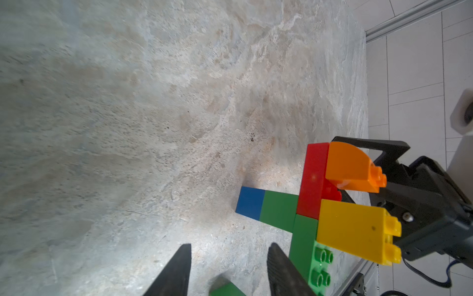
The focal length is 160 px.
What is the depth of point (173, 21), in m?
0.156
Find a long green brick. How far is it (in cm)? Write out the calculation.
Pixel: (279, 204)
Edges: (275, 226), (282, 193)
Span in pixels = √((282 − 275)² + (226 − 193)²) = 34 px
Physical span ≈ 3.0 cm
Depth = focal length × physical span ÷ span in pixels = 160 × 3.0 ÷ 34 = 14.1 cm
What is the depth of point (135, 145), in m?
0.135
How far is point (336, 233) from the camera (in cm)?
11.3
